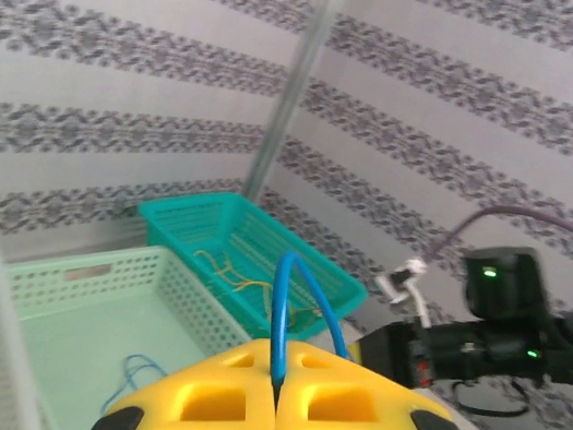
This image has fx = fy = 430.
By how much does the camera's distance to the spot at <502, 73> exceed its distance to the spot at <395, 278>?
=> 8.8 inches, approximately.
Can you measure the spot at <502, 73> to the spot at <395, 278>?
=> 17.4 inches
does the spot at <22, 168> sit closer to the lens than the spot at <188, 143> does
=> Yes
Which one is deeper in the image, the spot at <58, 68> or the spot at <450, 92>?
=> That would be the spot at <450, 92>.
Measure the straight-line distance from the spot at <58, 68> to the spot at <188, 143>.
=> Roughly 11.3 inches.
How far off is the spot at <455, 250> from whoever took this picture?
=> I'd say 30.7 inches.
